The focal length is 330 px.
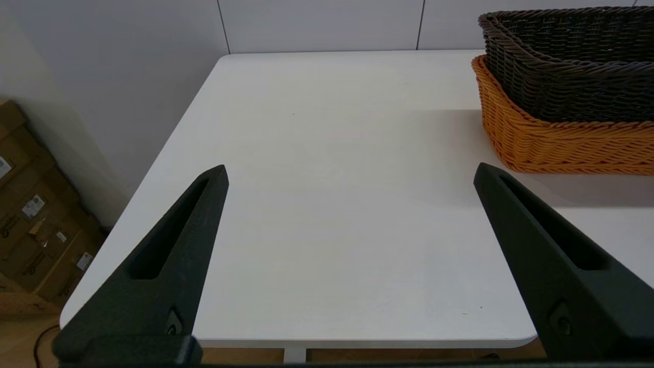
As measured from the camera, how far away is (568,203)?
376 millimetres

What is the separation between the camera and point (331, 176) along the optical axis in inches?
16.20

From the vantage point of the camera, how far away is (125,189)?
99.0cm

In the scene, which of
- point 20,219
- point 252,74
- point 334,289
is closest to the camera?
point 334,289

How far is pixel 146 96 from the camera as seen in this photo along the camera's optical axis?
2.508ft

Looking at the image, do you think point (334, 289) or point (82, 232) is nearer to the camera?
point (334, 289)

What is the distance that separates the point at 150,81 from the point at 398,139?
59.4 centimetres

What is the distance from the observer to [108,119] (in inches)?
31.88

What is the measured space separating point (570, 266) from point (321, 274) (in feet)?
0.84

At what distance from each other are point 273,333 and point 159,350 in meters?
0.24

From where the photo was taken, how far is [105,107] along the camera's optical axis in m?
0.79

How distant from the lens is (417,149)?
45.1 centimetres

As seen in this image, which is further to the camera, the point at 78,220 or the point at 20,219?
the point at 78,220

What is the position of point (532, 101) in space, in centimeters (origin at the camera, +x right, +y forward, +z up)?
(22.6, 36.8, 9.8)

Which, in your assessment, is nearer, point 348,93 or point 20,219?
point 348,93

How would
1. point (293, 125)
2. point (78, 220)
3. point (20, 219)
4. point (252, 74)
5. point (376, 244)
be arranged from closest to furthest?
1. point (376, 244)
2. point (293, 125)
3. point (252, 74)
4. point (20, 219)
5. point (78, 220)

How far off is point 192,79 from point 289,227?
0.54 metres

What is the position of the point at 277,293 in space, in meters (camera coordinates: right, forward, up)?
(-0.049, 0.299, -0.095)

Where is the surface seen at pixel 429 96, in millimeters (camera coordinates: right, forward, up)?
(165, 556, 156)

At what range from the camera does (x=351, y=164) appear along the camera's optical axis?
1.404ft

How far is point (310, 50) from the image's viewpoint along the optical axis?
2.256ft

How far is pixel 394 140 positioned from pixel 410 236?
6.73 inches

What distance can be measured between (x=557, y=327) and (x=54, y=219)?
4.432ft
